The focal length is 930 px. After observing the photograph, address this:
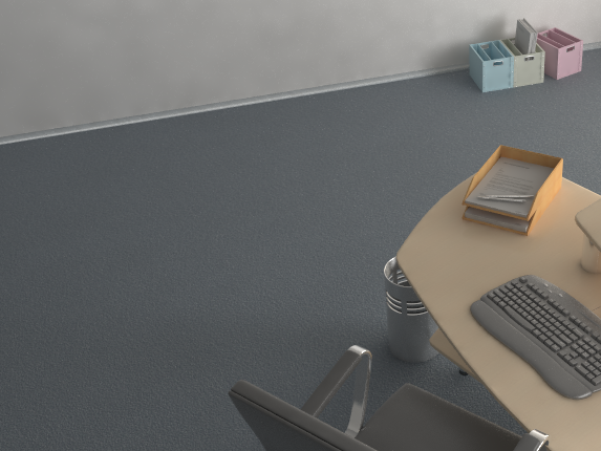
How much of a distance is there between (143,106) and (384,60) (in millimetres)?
1412

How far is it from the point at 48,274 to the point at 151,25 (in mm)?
1580

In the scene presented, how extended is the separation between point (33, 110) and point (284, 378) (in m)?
2.54

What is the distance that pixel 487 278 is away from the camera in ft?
8.98

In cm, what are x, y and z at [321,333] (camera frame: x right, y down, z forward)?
(9, 43, 372)

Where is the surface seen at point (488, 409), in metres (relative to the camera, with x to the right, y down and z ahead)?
(0.67, 0.66, 3.29)

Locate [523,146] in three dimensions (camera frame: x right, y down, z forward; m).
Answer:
(1.15, -0.41, 4.73)

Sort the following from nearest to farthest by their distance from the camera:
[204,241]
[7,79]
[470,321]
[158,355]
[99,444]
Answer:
1. [470,321]
2. [99,444]
3. [158,355]
4. [204,241]
5. [7,79]

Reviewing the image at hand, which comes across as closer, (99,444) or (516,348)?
(516,348)

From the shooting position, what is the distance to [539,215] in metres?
2.95

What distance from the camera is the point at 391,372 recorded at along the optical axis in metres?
3.49

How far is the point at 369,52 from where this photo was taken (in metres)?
5.38

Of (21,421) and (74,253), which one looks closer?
(21,421)

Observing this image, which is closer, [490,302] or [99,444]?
[490,302]

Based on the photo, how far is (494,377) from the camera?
2.41m

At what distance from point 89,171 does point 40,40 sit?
76 centimetres

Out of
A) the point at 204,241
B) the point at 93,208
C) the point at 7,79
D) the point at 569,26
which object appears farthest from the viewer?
the point at 569,26

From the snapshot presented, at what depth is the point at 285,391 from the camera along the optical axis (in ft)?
11.4

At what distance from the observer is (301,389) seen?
3.48 meters

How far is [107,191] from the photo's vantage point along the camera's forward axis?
479 cm

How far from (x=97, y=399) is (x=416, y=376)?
120 cm

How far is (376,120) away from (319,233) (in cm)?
108

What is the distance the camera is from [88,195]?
4772 millimetres
